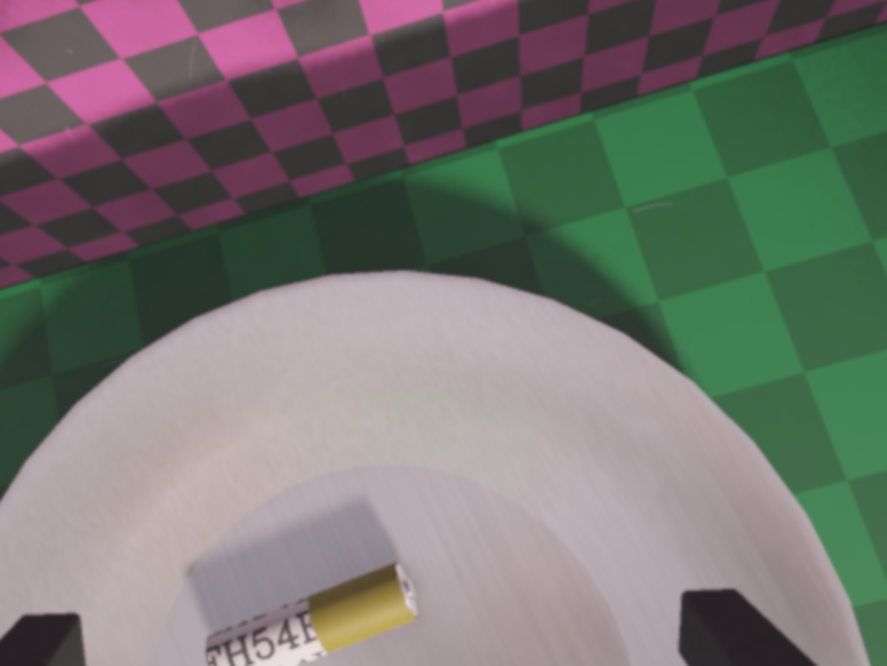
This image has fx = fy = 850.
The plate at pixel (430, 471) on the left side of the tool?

No

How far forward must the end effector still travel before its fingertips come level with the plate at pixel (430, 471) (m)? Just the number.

0.104

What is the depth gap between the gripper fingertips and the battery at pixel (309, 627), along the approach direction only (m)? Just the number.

0.079

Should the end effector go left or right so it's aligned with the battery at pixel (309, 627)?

left

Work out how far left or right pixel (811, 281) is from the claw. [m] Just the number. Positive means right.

0.114

